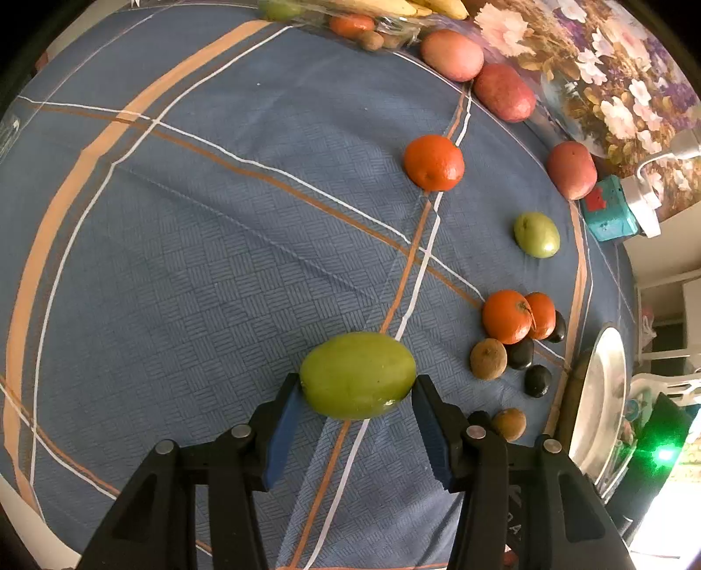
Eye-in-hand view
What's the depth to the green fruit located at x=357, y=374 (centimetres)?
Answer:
Roughly 10.2 centimetres.
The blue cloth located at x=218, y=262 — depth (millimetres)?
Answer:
Roughly 117 millimetres.
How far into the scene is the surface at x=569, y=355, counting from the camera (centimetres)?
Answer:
Roughly 21.1 centimetres.
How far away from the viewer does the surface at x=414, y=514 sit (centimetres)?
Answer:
Roughly 13.5 centimetres.
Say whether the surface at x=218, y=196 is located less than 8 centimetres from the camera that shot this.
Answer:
No.
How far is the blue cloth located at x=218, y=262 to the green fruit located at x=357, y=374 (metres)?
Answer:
Roughly 0.084 metres.
